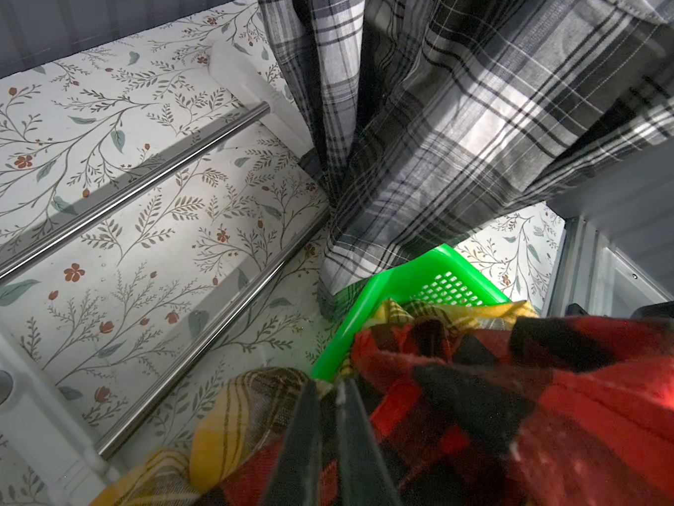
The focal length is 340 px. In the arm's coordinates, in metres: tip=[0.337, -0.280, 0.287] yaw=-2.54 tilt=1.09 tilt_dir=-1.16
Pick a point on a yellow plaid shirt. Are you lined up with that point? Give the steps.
Yellow plaid shirt: at (241, 405)
Spot straight below the gripper: (248, 423)
Offset right in the image ~ -0.005 m
Offset up in the image ~ 0.010 m
Image right, in the arm's axes = (cos(yaw), sin(yaw)) = (cos(-2.54), sin(-2.54)) = (-0.824, -0.566)
Image up, in the arm's axes = (-sin(yaw), cos(yaw)) = (0.566, -0.824)
Move = offset right * image right + offset up * image up = -0.005 * (-0.824, -0.566) + 0.010 * (0.566, -0.824) = (0.010, -0.005) m
Goal = tip + move = (0.337, -0.280) + (0.010, -0.005) = (0.347, -0.285) m
Length of the move = sqrt(0.010**2 + (-0.005)**2) = 0.011 m
Lined up (within 0.02 m)? 0.011 < 0.02, so yes
